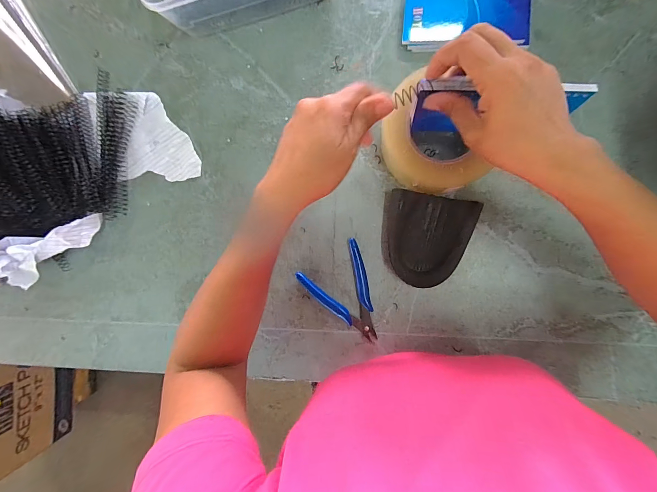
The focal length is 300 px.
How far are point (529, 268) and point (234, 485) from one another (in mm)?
353

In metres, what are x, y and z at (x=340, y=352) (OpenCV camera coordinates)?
(0.016, 0.132, 0.382)

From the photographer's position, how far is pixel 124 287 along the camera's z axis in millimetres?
427

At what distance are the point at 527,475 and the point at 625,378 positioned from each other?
11.12 inches

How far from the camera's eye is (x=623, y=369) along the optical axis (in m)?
0.333

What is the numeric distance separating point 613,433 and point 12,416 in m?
1.646

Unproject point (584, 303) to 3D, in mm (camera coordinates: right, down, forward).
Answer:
(295, 66, 337)

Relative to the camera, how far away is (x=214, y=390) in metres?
0.266

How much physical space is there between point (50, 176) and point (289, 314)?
1.151ft

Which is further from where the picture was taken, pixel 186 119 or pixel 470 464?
pixel 186 119

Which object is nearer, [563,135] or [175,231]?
[563,135]

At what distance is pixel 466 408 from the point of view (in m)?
0.216

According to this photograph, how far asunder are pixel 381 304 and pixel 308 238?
122mm

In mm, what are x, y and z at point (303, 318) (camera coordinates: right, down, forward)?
(-31, 92, 391)

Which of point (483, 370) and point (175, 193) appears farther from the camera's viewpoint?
point (175, 193)

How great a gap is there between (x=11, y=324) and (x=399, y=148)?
60.5 centimetres

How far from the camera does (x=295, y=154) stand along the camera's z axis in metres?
0.225

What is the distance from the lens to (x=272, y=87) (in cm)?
39.2

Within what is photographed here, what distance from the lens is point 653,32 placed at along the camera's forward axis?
0.320 meters

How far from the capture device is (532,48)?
13.21 inches

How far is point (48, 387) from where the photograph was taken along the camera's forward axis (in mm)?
1223

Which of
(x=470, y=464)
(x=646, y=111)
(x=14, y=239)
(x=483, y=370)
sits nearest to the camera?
(x=470, y=464)

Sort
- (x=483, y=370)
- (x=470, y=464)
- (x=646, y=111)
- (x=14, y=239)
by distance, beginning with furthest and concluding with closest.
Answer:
(x=14, y=239), (x=646, y=111), (x=483, y=370), (x=470, y=464)
